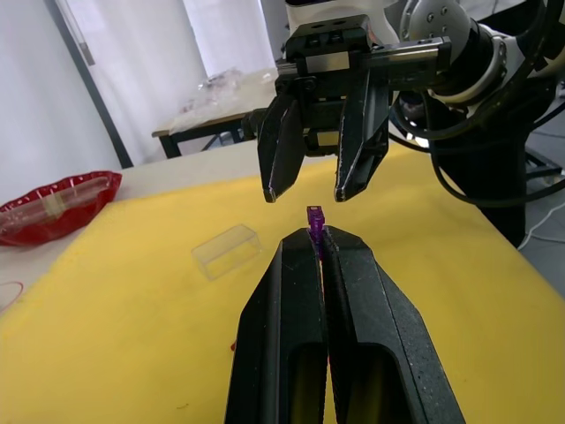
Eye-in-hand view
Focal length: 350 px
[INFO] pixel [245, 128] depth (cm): 19.7
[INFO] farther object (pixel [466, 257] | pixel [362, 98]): pixel [466, 257]
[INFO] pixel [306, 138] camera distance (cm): 18.9
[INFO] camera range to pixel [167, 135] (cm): 134.8
